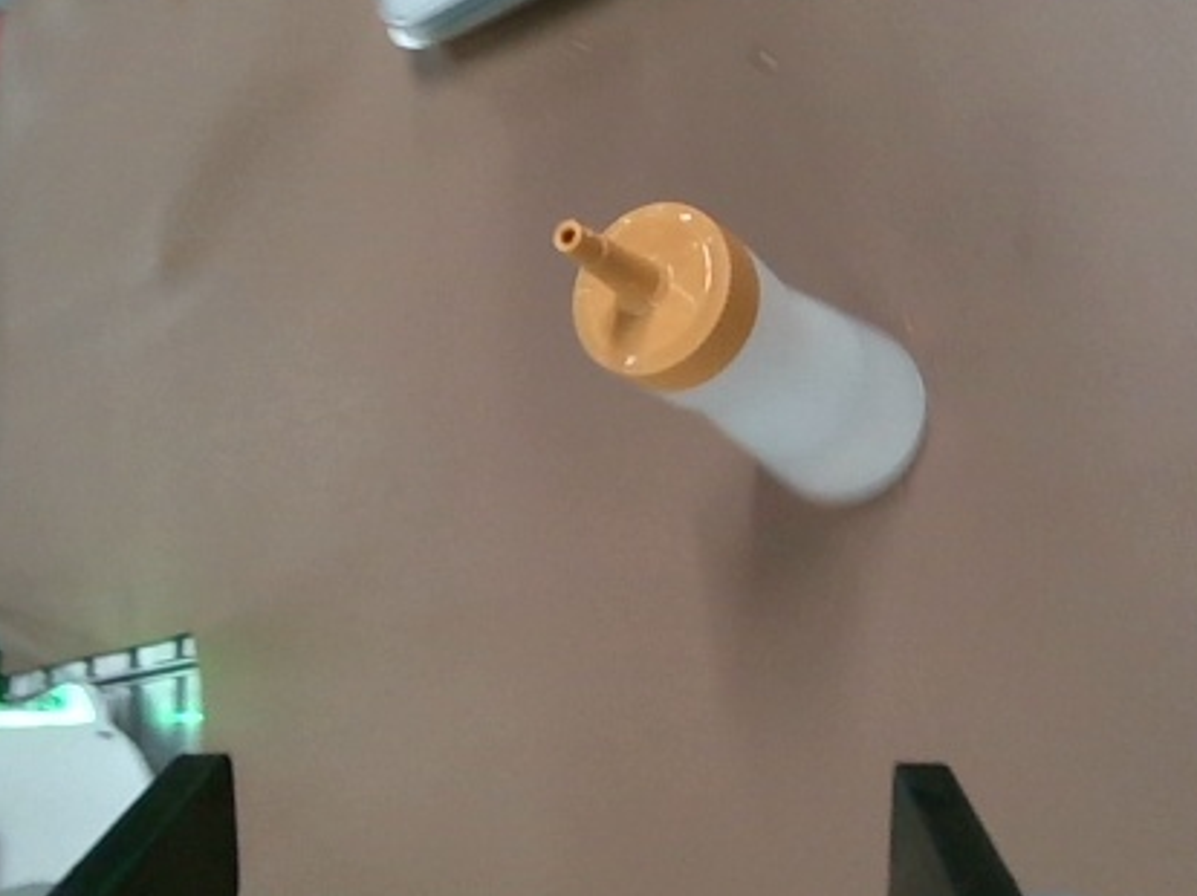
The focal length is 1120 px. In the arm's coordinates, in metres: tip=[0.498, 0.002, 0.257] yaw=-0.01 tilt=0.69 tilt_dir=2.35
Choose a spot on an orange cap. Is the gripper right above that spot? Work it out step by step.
Orange cap: pixel (669, 287)
Spot straight below the gripper: (1011, 775)
Gap right in the image ≈ -0.039 m
Gap up in the image ≈ 0.130 m
Image right, in the arm's axes = (cos(yaw), sin(yaw)) = (cos(-0.01), sin(-0.01)) = (1.000, -0.010)
Image up, in the arm's axes = (-sin(yaw), cos(yaw)) = (0.010, 1.000)
Move = gap right × image right + gap up × image up = -0.039 × (1.000, -0.010) + 0.130 × (0.010, 1.000) = (-0.038, 0.130) m
Target = tip + move = (0.498, 0.002) + (-0.038, 0.130) = (0.460, 0.132) m
Distance to move = √((-0.038)² + 0.130²) = 0.135 m
Lined up (within 0.02 m)? 0.135 ≥ 0.02, so no
